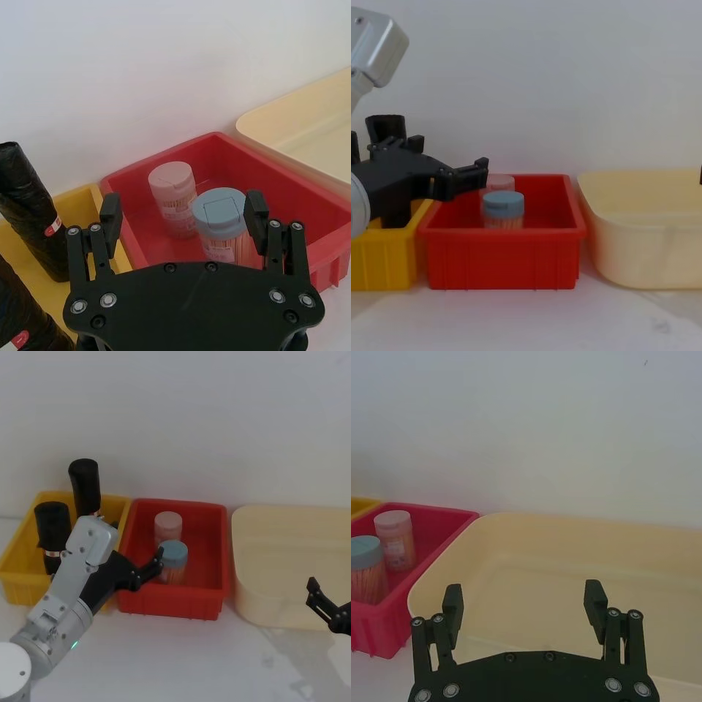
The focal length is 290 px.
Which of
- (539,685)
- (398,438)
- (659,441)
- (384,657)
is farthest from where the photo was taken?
(398,438)

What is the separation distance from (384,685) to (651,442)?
15.50 inches

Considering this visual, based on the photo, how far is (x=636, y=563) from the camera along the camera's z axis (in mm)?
415

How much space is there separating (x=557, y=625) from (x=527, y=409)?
27.7 centimetres

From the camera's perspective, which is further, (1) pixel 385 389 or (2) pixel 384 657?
(1) pixel 385 389

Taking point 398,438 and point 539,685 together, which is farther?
point 398,438

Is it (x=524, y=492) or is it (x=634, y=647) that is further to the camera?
(x=524, y=492)

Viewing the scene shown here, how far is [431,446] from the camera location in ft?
1.452

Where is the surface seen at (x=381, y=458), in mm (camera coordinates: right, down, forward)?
(-241, -113, 472)

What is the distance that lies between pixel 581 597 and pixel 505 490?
191mm

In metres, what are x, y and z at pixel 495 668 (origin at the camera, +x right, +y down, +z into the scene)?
(-0.011, 0.052, 0.107)

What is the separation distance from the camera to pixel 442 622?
0.141m

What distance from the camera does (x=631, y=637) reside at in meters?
0.137

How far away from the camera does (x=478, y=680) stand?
0.335ft

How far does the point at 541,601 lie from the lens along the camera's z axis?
0.373 m

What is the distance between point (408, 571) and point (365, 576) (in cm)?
9.9

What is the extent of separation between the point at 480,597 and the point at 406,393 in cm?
31.2

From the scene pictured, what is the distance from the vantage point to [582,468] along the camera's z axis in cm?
40.3

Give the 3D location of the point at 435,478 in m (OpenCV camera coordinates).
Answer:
(-0.147, -0.078, 0.463)

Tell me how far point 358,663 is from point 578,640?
0.736 feet

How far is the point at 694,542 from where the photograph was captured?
389 millimetres

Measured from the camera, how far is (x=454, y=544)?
1.161 ft

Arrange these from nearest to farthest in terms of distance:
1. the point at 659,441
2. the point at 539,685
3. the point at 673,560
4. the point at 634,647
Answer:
the point at 539,685 < the point at 634,647 < the point at 659,441 < the point at 673,560
